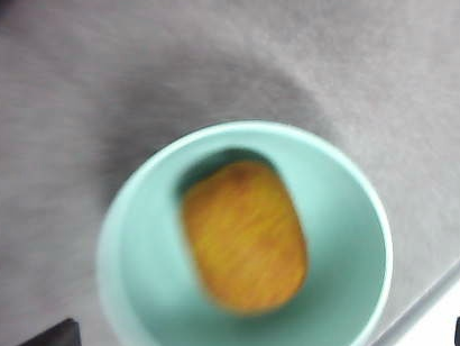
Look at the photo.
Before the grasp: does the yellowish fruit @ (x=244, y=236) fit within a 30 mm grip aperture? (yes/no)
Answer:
No.
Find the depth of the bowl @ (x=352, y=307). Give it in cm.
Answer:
23.5 cm.
